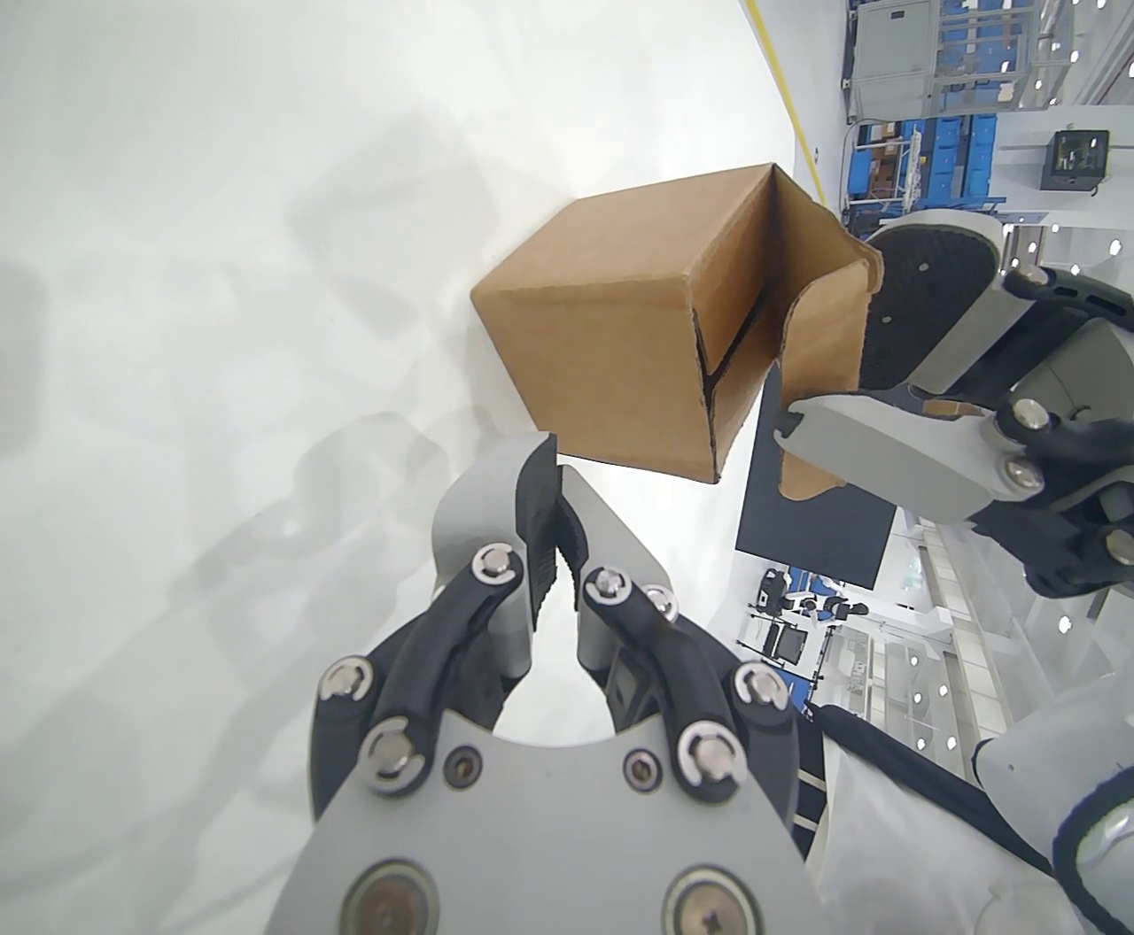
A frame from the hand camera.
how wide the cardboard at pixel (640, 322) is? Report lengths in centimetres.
12.0 centimetres
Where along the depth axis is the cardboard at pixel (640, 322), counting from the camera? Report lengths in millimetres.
121 millimetres
